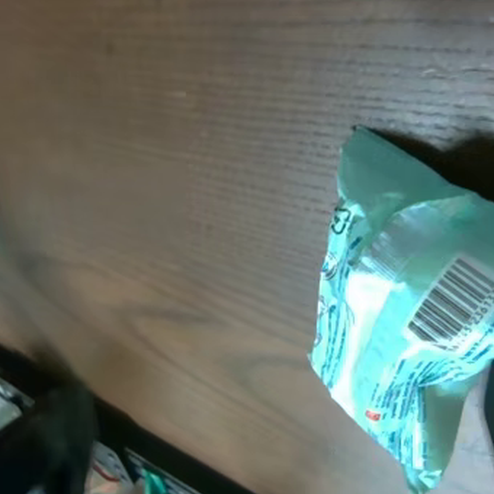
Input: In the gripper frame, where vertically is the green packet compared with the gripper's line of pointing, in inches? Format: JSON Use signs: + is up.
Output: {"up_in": 0.4}
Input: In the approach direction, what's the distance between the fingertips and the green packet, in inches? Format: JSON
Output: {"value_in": 1.3}
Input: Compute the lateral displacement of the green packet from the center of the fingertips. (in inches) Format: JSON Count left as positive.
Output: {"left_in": -1.7}
